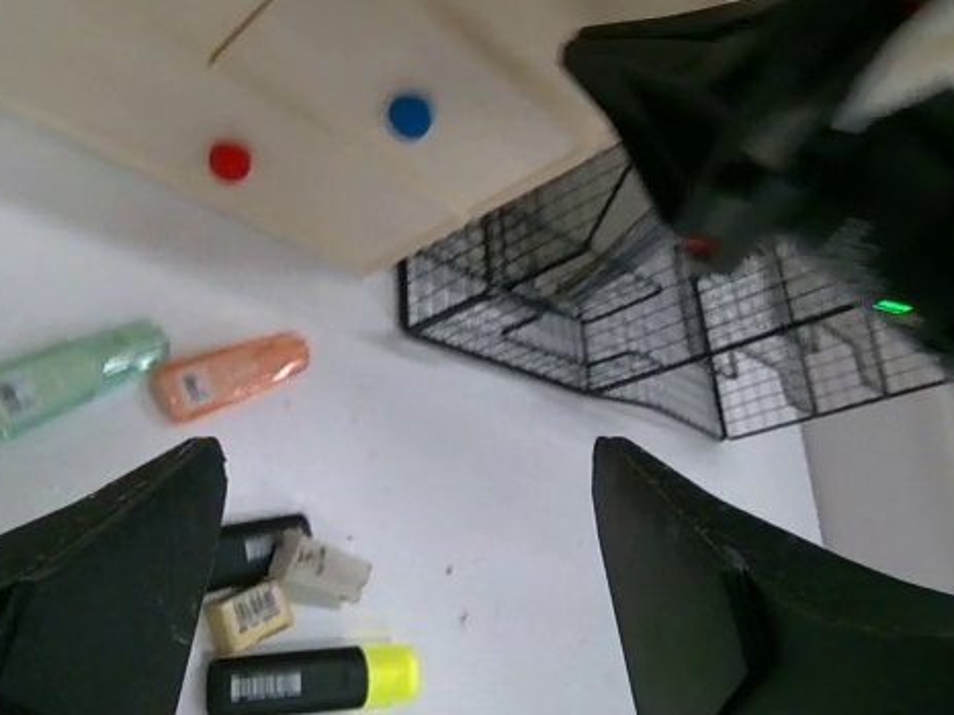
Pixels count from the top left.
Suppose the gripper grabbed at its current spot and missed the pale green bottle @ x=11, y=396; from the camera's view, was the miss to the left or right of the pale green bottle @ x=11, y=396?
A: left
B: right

B

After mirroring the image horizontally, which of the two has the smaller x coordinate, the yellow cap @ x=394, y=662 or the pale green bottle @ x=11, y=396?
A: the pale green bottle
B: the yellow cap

B

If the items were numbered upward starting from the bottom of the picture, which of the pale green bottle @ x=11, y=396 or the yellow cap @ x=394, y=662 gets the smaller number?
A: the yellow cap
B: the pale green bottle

A

